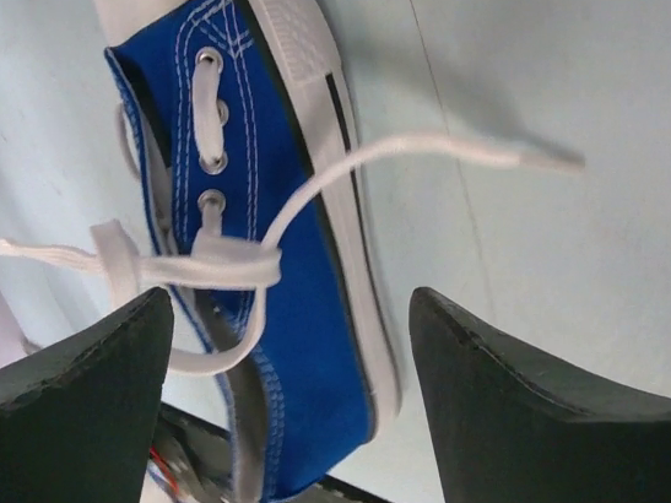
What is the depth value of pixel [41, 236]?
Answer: Estimated at 18.1 in.
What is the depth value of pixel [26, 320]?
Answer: Estimated at 25.6 in.
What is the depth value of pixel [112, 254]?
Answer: Estimated at 7.1 in.
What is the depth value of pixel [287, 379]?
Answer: Estimated at 8.4 in.
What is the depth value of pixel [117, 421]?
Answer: Estimated at 4.0 in.
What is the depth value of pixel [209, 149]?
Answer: Estimated at 7.0 in.
